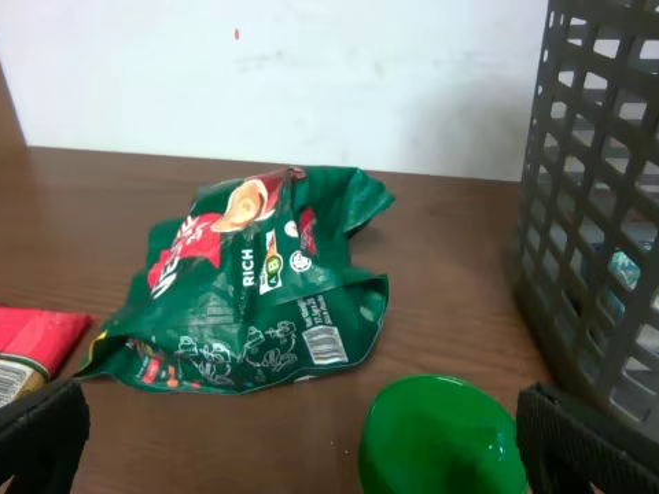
Scanning the image from right to left, would you reach the green round cup before or after the gripper? -> before
If this photo were flipped left to right, which half would the green round cup appear in, right or left? -> left
